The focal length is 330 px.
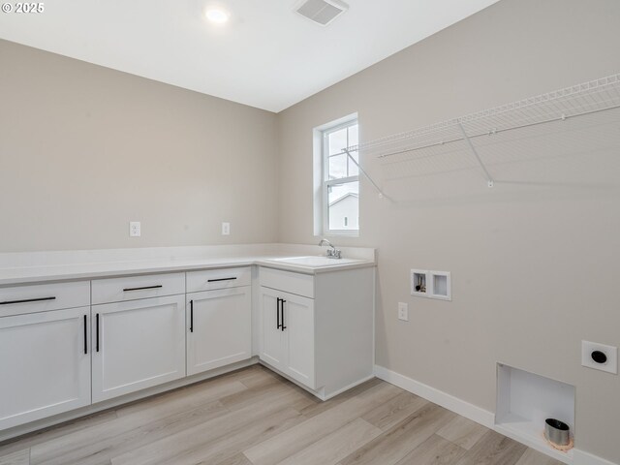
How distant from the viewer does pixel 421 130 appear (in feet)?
6.83

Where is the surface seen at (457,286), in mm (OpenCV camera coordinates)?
(889, 324, 1977)

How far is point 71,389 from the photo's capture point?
1860 mm

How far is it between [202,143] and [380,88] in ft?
5.24

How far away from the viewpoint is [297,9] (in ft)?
6.02

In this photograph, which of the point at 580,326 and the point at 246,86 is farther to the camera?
the point at 246,86

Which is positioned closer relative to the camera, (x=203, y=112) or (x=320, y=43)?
(x=320, y=43)

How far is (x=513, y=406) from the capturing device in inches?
72.7

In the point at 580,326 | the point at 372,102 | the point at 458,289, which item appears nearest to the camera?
the point at 580,326

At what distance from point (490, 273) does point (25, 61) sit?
321 centimetres

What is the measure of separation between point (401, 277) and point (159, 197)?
6.63 feet

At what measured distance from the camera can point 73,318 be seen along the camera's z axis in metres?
1.87

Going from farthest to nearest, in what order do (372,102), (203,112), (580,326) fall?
(203,112) > (372,102) > (580,326)

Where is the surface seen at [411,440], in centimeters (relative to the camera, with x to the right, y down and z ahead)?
(53, 109, 172)

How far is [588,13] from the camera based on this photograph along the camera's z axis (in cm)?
149

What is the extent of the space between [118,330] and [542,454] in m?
2.40

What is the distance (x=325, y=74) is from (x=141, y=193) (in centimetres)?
174

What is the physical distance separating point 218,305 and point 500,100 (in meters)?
2.22

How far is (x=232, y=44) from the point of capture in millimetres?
2184

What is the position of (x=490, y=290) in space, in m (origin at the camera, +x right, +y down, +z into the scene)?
(1.01, 0.32, 1.83)

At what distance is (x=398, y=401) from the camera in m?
2.10

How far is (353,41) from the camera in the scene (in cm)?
215

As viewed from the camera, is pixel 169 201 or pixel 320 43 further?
pixel 169 201
